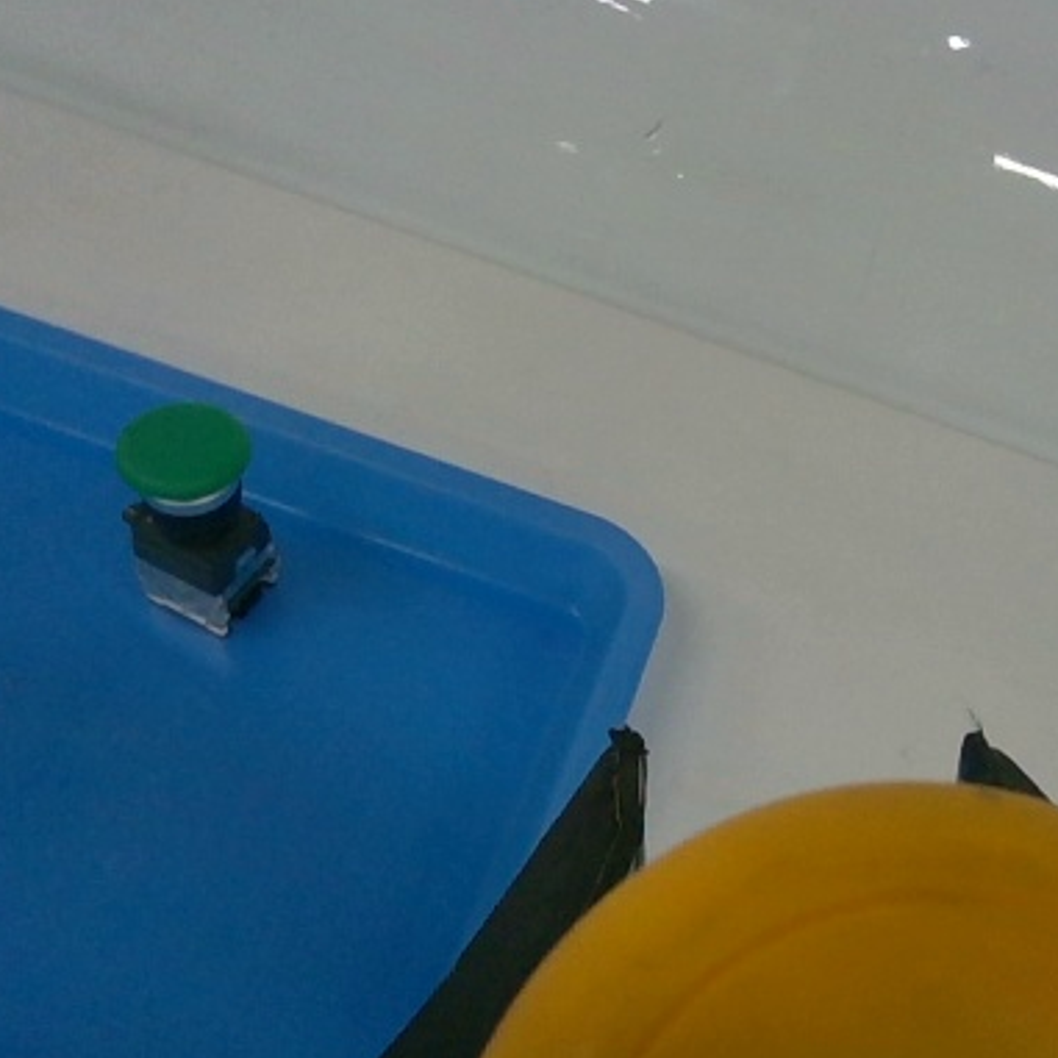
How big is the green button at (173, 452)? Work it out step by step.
True size ≈ 3.6 cm
Opposite edges: (118, 452), (251, 452)
Size in pixels = 251 − 118 = 133 px
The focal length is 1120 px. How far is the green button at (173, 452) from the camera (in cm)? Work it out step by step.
Distance from the camera = focal length × true size / size in pixels = 1120 × 3.6 / 133 = 30.3 cm
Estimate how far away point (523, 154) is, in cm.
53.4
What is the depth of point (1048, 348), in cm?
53.1
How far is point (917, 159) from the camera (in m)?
0.504
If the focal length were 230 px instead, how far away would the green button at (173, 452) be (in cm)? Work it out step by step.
Distance from the camera = focal length × true size / size in pixels = 230 × 3.6 / 133 = 6.2 cm
